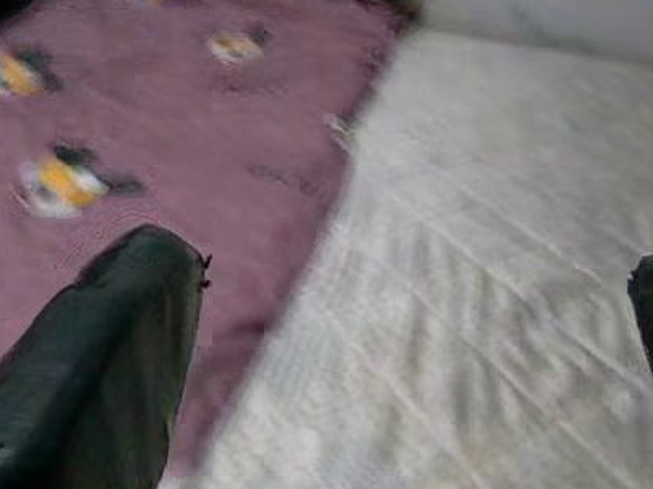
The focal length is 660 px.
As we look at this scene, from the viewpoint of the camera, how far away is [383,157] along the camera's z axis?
2.924 ft

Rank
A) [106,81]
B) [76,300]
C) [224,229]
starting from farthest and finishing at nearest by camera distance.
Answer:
[106,81] → [224,229] → [76,300]

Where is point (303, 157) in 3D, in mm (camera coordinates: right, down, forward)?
(-28, -106, 820)

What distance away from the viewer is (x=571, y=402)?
21.88 inches

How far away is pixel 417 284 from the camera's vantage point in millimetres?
676

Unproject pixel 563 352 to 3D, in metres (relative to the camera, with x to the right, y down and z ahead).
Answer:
(0.220, 0.101, 0.606)

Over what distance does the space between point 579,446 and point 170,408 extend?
0.502m

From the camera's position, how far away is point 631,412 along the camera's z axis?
0.551 metres

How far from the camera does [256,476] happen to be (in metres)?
0.485

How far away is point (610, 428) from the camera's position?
536 millimetres

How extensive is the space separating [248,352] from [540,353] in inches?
10.46

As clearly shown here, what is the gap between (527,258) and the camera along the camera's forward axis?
0.726 metres

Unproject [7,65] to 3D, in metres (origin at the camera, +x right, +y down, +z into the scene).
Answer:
(-0.465, -0.261, 0.991)

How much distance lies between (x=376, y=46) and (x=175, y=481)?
0.882 meters

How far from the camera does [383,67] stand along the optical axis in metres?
1.137

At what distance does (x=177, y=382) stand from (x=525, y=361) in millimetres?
546

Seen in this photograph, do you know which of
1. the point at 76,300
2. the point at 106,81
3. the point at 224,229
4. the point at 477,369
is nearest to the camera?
the point at 76,300

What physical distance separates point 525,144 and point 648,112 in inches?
12.16

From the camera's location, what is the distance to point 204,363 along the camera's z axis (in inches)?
20.68

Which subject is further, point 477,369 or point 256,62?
point 256,62

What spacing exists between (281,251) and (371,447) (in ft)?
0.772

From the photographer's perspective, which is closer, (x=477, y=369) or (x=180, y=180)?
(x=477, y=369)

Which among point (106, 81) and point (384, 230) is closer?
point (384, 230)
